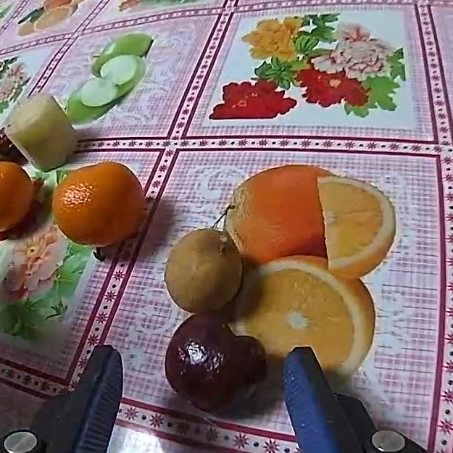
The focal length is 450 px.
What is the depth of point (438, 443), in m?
0.107
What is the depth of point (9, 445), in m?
0.075
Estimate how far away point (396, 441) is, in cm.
7.6
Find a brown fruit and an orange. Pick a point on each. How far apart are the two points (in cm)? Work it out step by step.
Brown fruit: pixel (206, 268), depth ≈ 13.9 cm
Orange: pixel (97, 206), depth ≈ 16.2 cm
Offset across the image ≈ 4.5 cm
Depth offset = 16.2 - 13.9 = 2.3 cm
Straight-line distance = sqrt(offset across the image^2 + depth offset^2) = sqrt(4.5^2 + 2.3^2) = 5.1 cm
